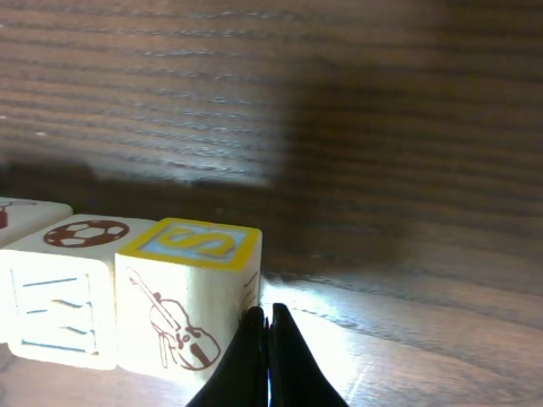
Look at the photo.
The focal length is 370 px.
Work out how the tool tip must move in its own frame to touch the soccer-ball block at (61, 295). left by 4.8 cm, up by 1.4 cm, back by 0.1 cm
